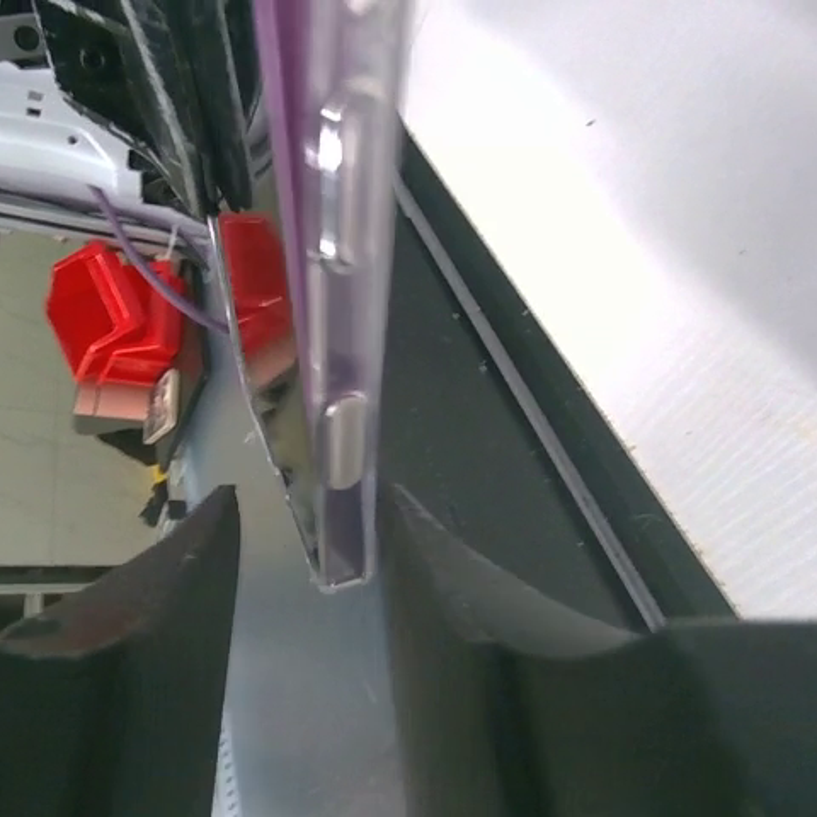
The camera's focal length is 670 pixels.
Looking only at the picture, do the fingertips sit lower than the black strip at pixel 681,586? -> No.
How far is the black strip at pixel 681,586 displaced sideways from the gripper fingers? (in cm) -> 12.7 centimetres right.
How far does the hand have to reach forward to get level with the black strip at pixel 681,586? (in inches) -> 0.7 inches.
